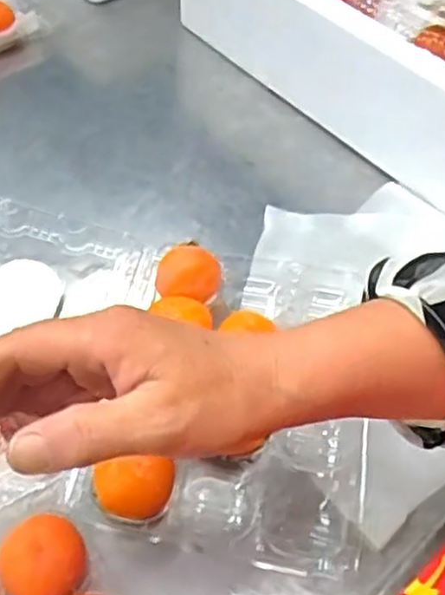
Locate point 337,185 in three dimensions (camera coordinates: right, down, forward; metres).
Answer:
(0.118, -0.115, 0.700)

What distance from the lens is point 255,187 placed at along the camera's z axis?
68.5cm

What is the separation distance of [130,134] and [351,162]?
0.235 meters

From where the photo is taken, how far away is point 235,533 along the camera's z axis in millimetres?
478

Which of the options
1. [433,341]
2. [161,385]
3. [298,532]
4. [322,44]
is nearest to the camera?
[161,385]

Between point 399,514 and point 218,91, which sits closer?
point 399,514

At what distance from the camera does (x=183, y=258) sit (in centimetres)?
56.3

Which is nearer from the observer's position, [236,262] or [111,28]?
[236,262]

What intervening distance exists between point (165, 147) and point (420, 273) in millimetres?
414

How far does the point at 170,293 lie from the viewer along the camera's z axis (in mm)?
556

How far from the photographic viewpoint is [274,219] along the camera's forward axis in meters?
0.657

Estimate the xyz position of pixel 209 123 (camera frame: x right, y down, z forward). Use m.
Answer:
(-0.014, -0.190, 0.738)

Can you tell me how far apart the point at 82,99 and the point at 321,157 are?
0.270m

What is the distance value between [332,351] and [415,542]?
230mm

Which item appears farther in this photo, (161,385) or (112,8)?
(112,8)

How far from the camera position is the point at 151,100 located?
74.0cm

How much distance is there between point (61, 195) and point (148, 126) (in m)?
0.137

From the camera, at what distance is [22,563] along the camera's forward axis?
1.320 feet

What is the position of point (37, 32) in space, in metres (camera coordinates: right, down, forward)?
(-0.213, -0.305, 0.764)

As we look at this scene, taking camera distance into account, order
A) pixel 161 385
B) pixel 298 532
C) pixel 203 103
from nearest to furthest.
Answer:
1. pixel 161 385
2. pixel 298 532
3. pixel 203 103

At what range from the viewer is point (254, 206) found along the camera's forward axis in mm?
667

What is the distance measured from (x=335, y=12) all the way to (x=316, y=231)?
214 mm

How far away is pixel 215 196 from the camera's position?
0.668 m
